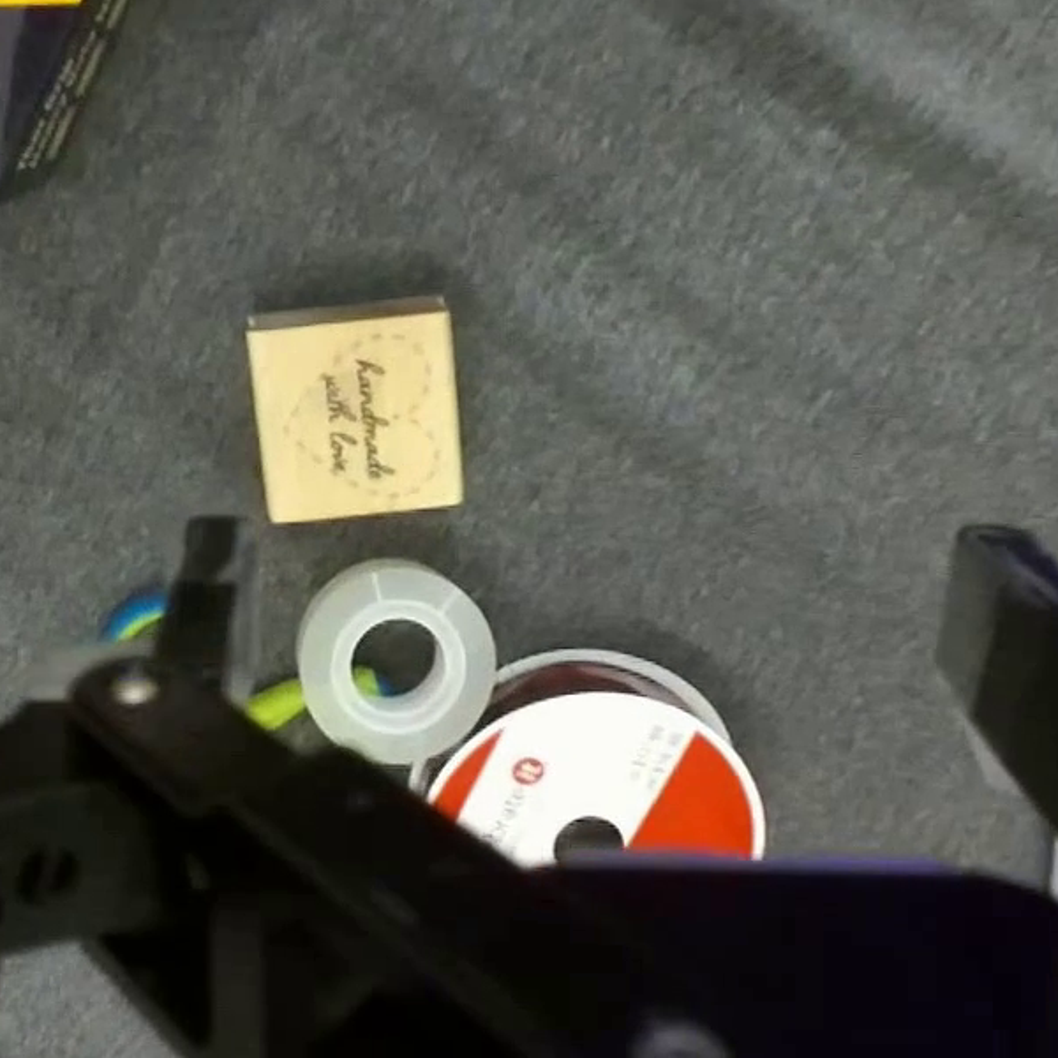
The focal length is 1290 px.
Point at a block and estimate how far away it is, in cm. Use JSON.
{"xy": [358, 413], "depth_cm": 31.8}
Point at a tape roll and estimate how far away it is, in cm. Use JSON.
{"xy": [327, 653], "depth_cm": 34.0}
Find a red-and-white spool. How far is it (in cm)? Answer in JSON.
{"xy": [702, 797], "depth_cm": 35.7}
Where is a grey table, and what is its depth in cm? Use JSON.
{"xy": [743, 143], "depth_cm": 32.7}
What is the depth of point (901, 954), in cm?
8.8
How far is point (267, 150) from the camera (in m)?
0.32
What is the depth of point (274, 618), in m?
0.36
